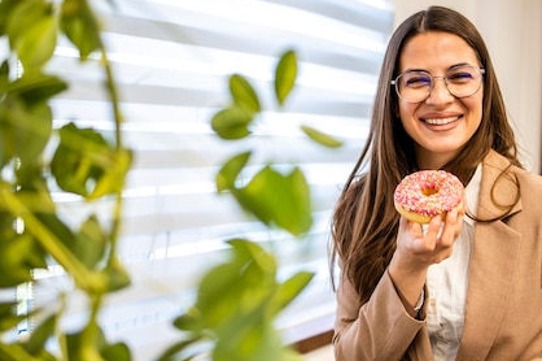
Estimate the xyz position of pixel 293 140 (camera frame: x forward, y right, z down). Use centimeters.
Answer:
(246, 7, -12)

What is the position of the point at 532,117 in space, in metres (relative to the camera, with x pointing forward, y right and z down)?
(3.39, 1.10, -0.27)

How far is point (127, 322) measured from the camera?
6.20 feet

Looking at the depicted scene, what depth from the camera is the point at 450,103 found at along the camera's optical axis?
1.49 meters

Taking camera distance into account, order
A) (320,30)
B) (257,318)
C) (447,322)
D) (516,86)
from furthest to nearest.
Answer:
(516,86) → (320,30) → (447,322) → (257,318)

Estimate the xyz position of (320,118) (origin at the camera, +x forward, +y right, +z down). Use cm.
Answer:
(261, 16, -20)

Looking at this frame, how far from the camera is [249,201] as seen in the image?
1.14ft

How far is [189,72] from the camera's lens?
80.8 inches

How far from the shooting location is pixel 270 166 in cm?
34

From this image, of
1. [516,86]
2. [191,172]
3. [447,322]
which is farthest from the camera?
[516,86]

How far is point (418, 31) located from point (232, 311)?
4.35ft

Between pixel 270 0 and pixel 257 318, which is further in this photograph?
pixel 270 0

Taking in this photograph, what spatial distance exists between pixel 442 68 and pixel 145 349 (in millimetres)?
947

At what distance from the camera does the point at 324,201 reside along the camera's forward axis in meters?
2.66

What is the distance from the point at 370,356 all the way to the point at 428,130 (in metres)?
0.43

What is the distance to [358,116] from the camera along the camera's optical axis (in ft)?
9.17

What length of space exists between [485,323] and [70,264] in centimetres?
119

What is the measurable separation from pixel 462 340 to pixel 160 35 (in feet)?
3.31

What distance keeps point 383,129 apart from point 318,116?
971 millimetres

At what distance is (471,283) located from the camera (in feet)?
4.78

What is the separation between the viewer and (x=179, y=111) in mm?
2010

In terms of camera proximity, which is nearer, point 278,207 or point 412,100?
point 278,207

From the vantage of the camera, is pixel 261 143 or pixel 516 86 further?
pixel 516 86
